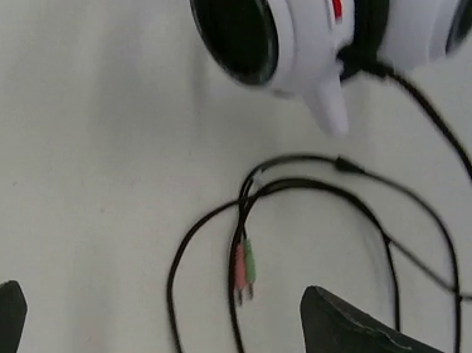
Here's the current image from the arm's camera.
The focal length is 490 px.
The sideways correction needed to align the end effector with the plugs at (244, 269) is 5.4 cm right.
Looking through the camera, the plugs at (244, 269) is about 38.3 cm away.
